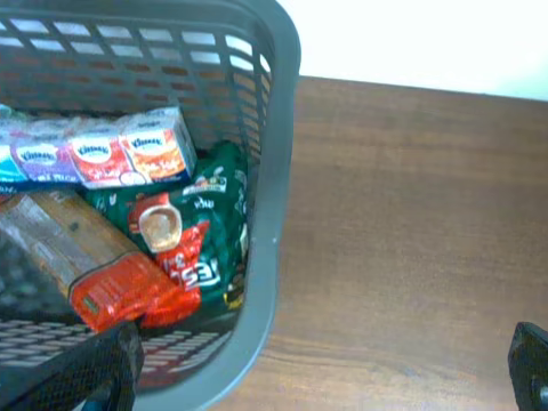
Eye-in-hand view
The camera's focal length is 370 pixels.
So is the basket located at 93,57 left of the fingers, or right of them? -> left
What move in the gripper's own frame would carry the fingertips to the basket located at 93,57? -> 22.8 centimeters left, 5.3 centimeters up and 30.7 centimeters forward
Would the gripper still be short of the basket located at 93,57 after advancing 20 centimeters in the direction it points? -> yes
